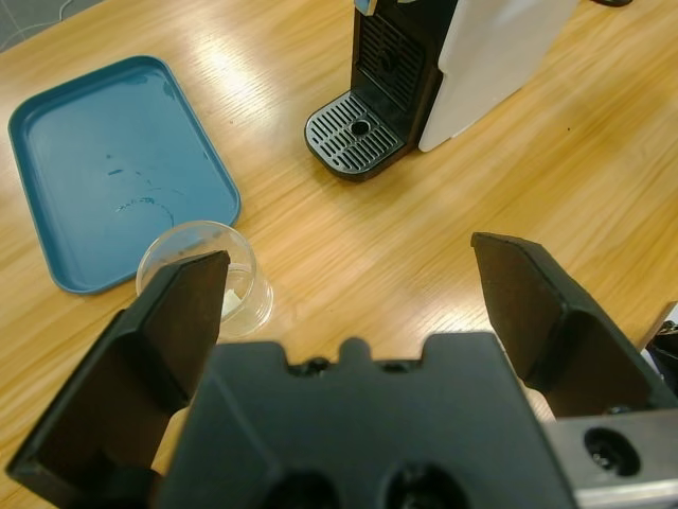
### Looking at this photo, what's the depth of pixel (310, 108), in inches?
~13.5 inches

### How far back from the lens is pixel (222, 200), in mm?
~303 millimetres

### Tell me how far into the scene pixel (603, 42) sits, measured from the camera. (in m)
~0.405 metres

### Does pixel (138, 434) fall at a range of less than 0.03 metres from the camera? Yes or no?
No

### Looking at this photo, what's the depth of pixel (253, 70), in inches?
~14.0 inches

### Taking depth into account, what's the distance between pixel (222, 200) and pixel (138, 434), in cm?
~26.3 centimetres

